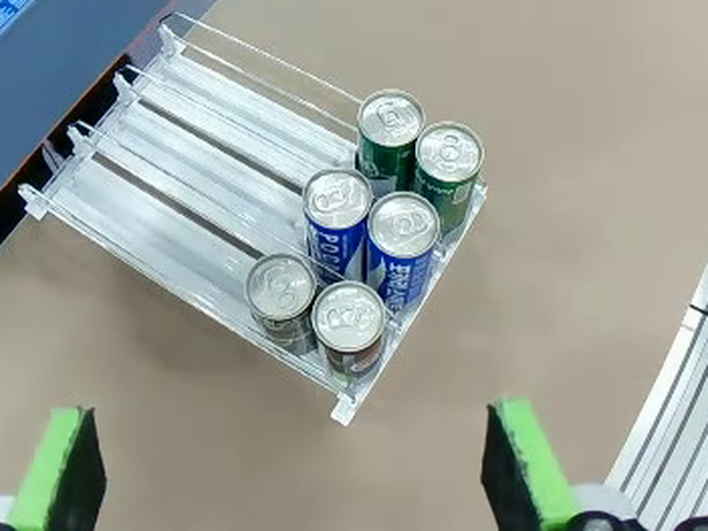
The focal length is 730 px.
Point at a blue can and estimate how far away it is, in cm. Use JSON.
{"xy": [402, 221], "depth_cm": 51.6}
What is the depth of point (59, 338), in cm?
64.4
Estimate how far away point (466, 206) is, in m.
0.593
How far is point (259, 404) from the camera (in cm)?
60.5
